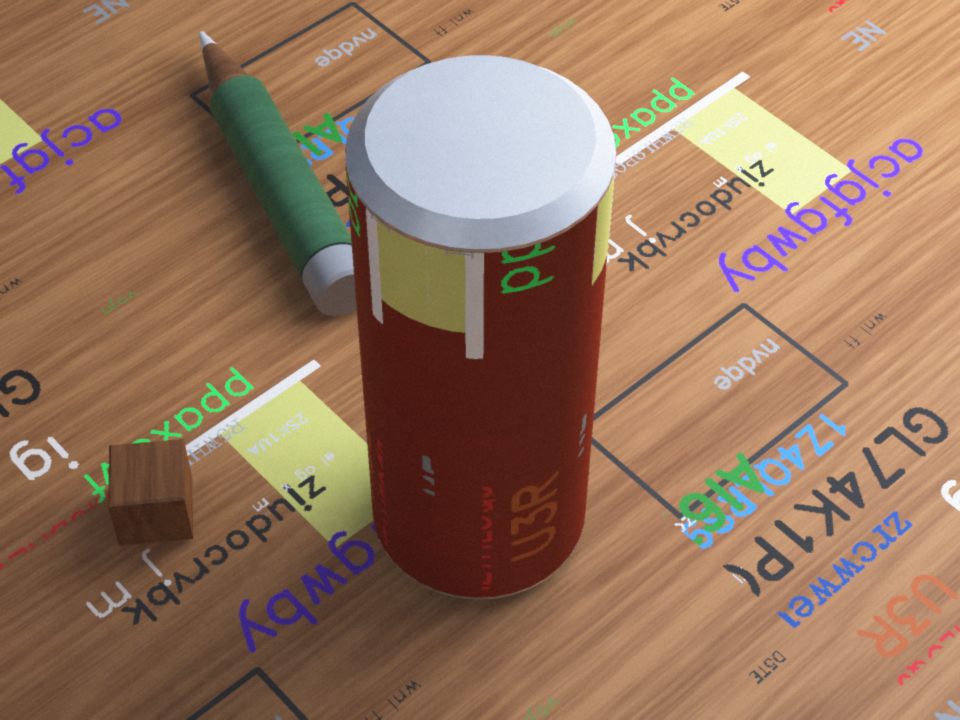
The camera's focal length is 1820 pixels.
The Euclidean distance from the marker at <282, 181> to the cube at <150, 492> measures 108 millimetres.
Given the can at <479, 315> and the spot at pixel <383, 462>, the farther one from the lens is the spot at pixel <383, 462>.
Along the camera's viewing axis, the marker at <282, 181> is 507 millimetres out.
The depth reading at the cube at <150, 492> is 441 millimetres.
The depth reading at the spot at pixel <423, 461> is 399 millimetres.
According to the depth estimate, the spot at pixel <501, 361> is 367 millimetres from the camera.
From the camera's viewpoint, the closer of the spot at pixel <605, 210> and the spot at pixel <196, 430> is the spot at pixel <605, 210>.
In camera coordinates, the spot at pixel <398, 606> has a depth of 443 millimetres.
